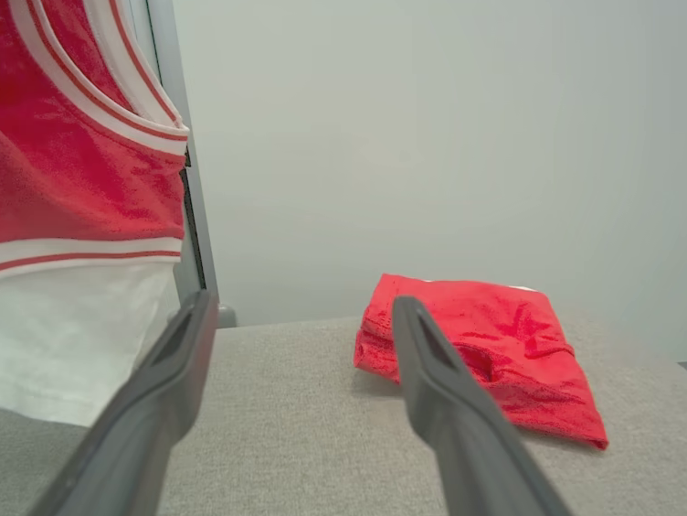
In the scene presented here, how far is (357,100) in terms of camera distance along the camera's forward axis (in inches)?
24.36

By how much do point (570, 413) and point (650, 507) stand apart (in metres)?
0.058

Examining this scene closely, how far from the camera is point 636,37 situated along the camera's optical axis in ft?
2.037

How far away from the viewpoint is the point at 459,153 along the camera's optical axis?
0.659 meters

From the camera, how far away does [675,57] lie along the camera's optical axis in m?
0.632

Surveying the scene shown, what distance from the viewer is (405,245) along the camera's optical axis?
0.704m

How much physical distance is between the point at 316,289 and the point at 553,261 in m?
0.377

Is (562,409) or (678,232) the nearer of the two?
(562,409)

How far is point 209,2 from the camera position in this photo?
0.558 metres

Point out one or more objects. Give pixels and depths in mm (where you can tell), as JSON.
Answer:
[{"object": "garment", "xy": [28, 140]}, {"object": "folded red cloth", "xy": [495, 350], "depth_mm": 287}, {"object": "table", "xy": [292, 507], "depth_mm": 228}]

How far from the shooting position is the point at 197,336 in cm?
8.8

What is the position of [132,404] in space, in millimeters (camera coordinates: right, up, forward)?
(-35, -24, 71)

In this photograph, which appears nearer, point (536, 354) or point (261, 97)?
point (536, 354)

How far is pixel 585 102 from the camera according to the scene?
2.124 ft

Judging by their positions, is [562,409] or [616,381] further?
[616,381]

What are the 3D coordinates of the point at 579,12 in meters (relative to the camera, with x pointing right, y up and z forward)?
(0.302, 0.315, 0.604)

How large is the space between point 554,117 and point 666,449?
19.76 inches

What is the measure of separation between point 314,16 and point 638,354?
1.681 ft
